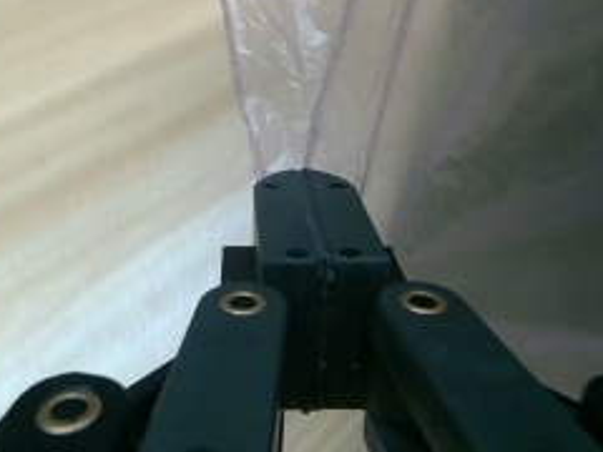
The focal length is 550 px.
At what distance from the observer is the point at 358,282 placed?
0.289 feet

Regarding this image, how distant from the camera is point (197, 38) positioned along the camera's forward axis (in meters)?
0.253

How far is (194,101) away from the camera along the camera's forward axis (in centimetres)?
22.8

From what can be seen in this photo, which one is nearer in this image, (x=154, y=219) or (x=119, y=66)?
(x=154, y=219)

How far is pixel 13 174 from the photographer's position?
0.194 metres

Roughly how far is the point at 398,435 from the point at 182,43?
0.711 ft

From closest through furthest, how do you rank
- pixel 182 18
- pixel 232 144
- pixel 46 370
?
1. pixel 46 370
2. pixel 232 144
3. pixel 182 18

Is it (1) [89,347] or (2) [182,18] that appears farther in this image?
(2) [182,18]

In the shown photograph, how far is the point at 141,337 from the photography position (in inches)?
6.51

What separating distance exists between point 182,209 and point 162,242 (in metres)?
0.016

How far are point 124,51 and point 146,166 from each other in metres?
0.071

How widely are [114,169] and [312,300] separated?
13.9cm

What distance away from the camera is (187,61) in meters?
0.243

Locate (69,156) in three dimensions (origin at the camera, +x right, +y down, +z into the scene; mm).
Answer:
(-89, -27, 202)

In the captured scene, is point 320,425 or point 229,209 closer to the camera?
point 320,425

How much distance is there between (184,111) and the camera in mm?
224

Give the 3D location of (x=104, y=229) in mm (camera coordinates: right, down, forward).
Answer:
(-69, 1, 186)

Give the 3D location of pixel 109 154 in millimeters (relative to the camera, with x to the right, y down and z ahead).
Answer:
(-75, -28, 205)

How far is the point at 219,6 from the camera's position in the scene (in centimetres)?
27.1

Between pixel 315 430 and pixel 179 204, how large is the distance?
0.091 metres

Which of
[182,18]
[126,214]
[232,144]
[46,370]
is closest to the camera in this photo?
[46,370]

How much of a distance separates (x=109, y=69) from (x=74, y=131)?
0.040 metres

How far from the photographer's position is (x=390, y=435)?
81 mm
